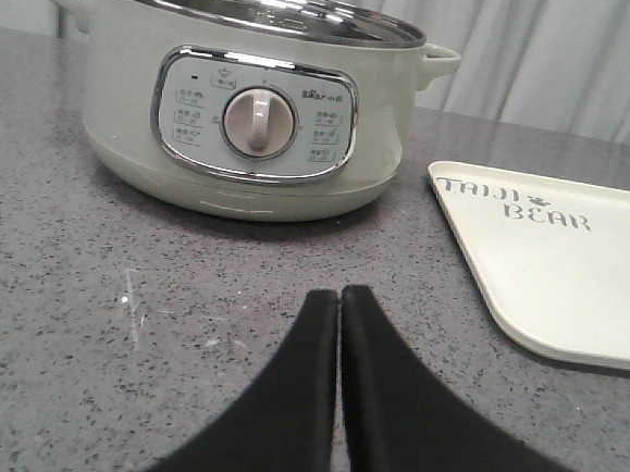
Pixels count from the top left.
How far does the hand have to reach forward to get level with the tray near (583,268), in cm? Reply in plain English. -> The forward distance from the fingertips along the tool axis to the tray near (583,268) is 24.5 centimeters.
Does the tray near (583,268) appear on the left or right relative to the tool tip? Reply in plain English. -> From the hand's current position, the tray near (583,268) is to the right.
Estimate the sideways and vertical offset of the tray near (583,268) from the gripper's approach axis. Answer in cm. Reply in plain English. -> To center the tray near (583,268) on the tool axis, the gripper moves 18.7 centimeters right and 13.0 centimeters down.
